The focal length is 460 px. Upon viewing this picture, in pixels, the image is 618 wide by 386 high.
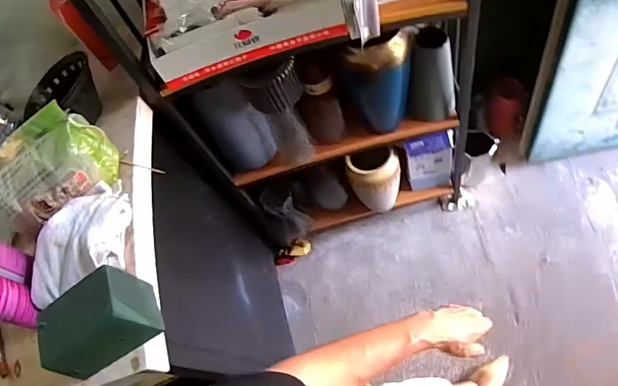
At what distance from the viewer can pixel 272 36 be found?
1502 mm

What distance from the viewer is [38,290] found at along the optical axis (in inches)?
23.69

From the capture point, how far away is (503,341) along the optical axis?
122.2cm

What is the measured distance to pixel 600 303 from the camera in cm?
118.1

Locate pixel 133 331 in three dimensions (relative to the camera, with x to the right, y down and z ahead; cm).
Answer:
(-22.5, 15.1, 51.6)

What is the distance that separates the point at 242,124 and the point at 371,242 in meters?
0.667

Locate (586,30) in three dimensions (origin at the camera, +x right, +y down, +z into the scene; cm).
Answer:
(60.6, -42.9, 88.8)

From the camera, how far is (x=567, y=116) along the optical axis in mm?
1207

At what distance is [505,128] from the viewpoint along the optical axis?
1.417m

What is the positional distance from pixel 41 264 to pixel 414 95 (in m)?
0.808

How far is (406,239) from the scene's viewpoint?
1413mm

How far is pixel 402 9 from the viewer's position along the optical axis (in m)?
0.746

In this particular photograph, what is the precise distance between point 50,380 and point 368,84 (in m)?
0.784

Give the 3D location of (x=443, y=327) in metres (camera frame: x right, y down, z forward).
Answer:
(0.151, 0.152, 0.481)

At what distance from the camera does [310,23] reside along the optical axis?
147.0cm
